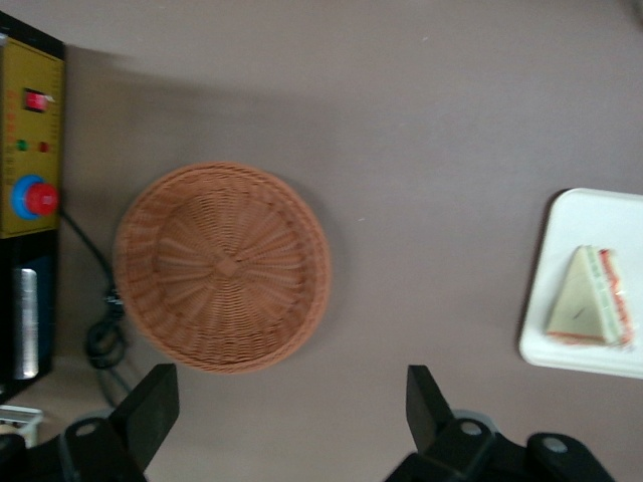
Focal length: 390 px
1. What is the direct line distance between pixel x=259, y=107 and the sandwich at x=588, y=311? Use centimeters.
Around 52.3 centimetres, point to point.
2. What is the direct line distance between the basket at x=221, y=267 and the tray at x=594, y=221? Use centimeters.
Around 53.7 centimetres, point to point.
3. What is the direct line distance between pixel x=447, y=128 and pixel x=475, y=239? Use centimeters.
Around 16.3 centimetres, point to point.
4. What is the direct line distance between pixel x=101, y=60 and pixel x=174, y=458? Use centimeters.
Around 61.8 centimetres, point to point.
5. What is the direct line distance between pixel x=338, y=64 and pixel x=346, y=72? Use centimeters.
Around 1.5 centimetres, point to point.
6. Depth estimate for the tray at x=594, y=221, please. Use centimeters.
Somewhere near 55.1 centimetres.
